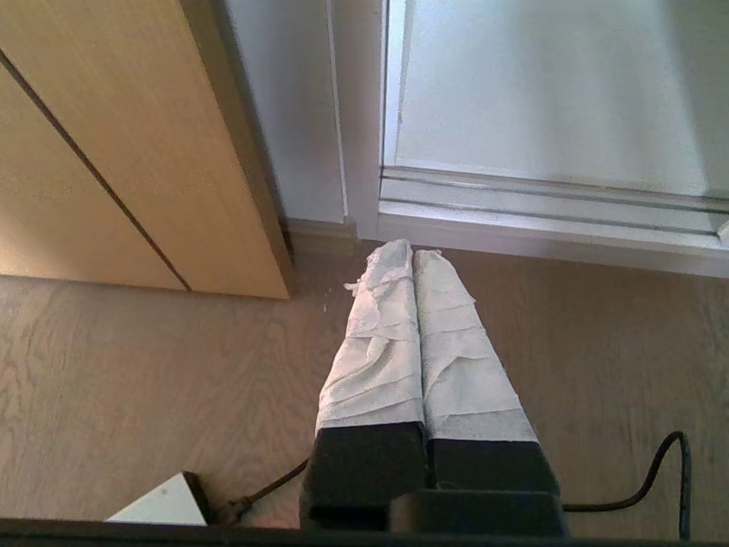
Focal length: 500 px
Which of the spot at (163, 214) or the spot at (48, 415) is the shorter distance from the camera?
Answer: spot at (163, 214)
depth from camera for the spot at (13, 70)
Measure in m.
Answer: 0.374
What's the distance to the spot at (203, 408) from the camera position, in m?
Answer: 0.688
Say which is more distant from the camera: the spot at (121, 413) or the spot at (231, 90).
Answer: spot at (121, 413)
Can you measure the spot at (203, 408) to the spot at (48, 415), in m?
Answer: 0.214
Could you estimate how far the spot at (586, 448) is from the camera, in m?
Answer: 0.665
